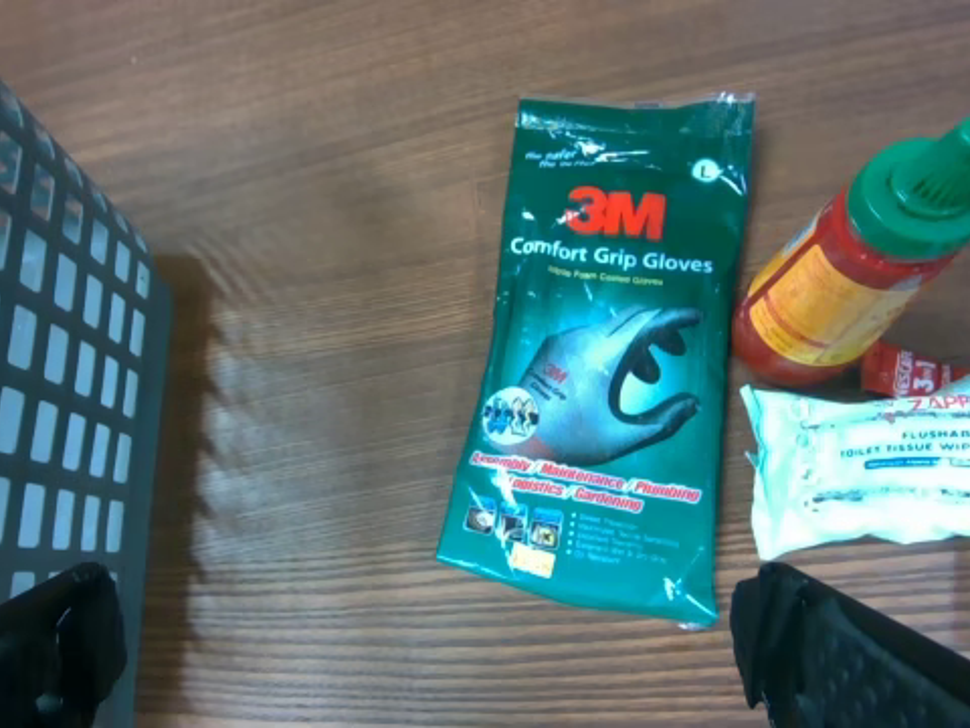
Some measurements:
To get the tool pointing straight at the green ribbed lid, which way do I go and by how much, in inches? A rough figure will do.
6 to the right / 1 up
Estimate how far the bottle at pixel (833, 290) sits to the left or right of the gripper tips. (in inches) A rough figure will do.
6 to the right
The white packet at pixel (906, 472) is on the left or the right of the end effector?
right
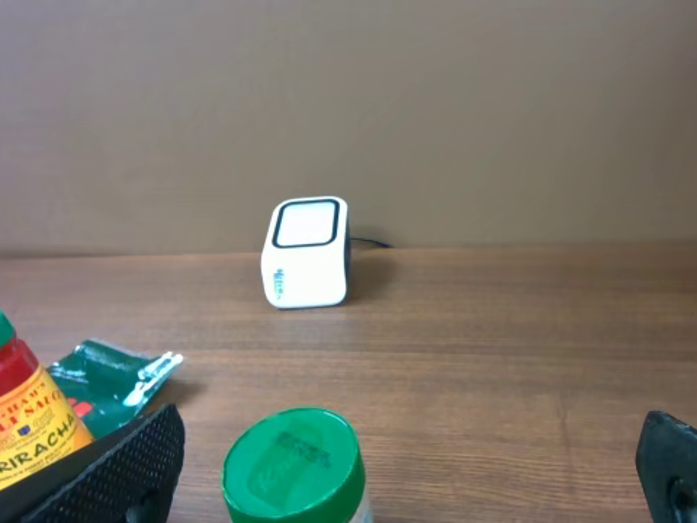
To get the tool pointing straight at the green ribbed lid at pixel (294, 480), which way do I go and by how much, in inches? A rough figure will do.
2 to the left / 4 down
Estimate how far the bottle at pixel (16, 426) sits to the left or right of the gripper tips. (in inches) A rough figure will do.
8 to the left
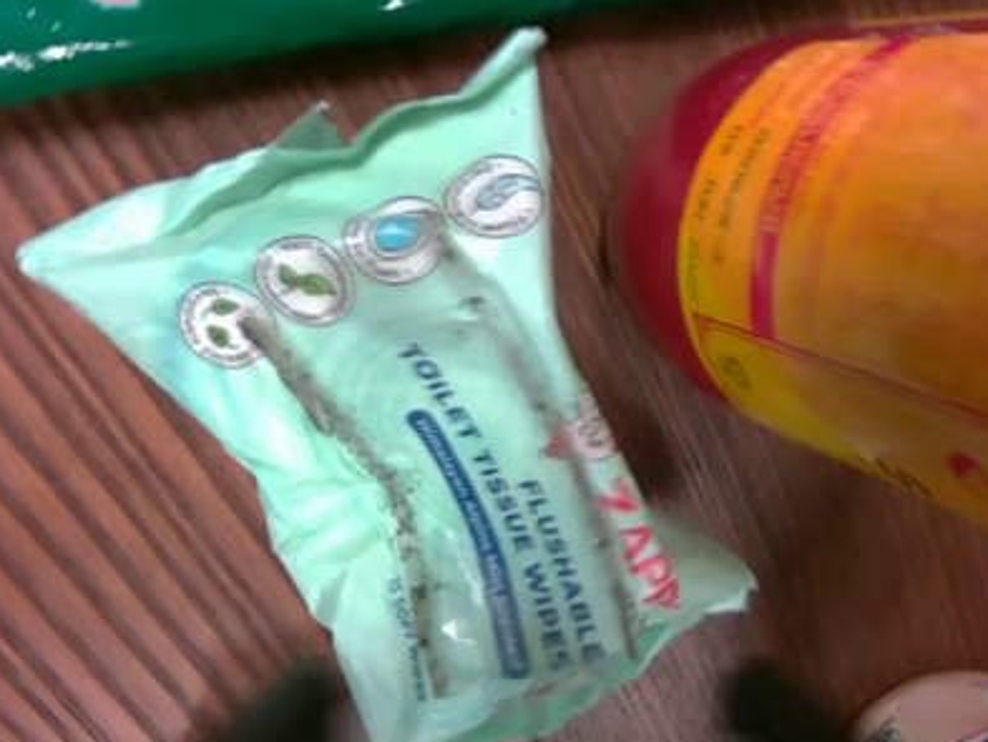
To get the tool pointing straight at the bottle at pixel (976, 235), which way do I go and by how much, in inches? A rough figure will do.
2 to the right / 2 up
